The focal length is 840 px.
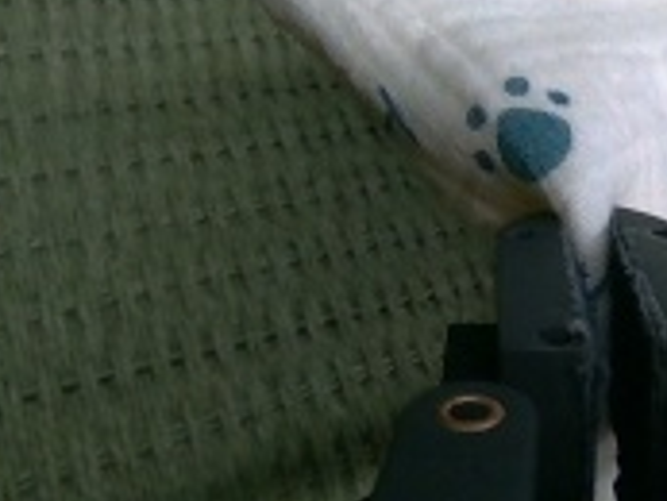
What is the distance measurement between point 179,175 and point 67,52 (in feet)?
0.214

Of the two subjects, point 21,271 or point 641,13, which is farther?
point 21,271

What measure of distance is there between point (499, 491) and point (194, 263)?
25.1cm

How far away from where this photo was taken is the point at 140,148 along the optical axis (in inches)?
12.69

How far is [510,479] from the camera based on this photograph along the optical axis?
62mm

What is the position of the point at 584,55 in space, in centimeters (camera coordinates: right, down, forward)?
(4.0, -3.1, 12.8)

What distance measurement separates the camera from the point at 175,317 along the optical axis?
0.965ft

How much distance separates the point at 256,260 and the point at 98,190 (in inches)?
2.29

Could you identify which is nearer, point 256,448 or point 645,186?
point 645,186

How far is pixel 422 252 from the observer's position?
0.322 metres

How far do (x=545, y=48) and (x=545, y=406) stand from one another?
0.066 metres

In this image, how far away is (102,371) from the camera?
282mm

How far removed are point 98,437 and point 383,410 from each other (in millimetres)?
88

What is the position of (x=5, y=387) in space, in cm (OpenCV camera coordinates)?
(-9.4, 4.0, 27.5)

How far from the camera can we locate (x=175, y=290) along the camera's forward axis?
0.982ft

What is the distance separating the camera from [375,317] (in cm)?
30.6

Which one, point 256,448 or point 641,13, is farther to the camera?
point 256,448

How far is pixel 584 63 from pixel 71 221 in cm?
21.8

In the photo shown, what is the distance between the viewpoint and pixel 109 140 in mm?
321

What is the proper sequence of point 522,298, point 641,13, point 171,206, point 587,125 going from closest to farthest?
point 522,298 < point 587,125 < point 641,13 < point 171,206

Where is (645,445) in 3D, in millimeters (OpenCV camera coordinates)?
(30, 19, 77)

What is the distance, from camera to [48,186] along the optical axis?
30.9 cm

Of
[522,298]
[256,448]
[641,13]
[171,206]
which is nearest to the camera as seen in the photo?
[522,298]
